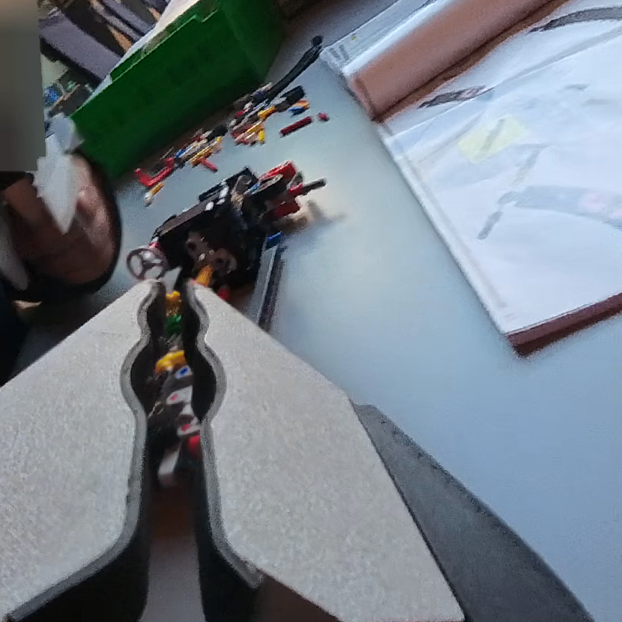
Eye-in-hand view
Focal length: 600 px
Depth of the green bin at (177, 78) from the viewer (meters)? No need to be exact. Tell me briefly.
The camera is separated from the green bin at (177, 78) by 0.72 metres.
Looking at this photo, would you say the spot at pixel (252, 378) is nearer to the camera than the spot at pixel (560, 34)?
yes
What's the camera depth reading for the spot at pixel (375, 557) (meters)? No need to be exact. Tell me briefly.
The spot at pixel (375, 557) is at a depth of 0.07 metres.
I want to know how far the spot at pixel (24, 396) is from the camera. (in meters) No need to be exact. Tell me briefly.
From where the picture was taken, the spot at pixel (24, 396) is about 0.09 metres away.
